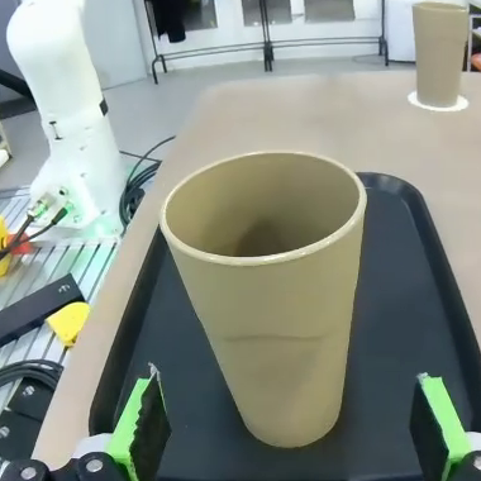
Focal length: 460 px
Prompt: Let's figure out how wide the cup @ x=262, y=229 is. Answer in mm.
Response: 73 millimetres

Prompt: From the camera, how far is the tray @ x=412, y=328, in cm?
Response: 32.9 centimetres

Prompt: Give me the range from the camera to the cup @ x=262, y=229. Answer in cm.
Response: 24.3 centimetres

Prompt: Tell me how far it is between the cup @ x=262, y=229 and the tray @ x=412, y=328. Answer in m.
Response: 0.152 metres

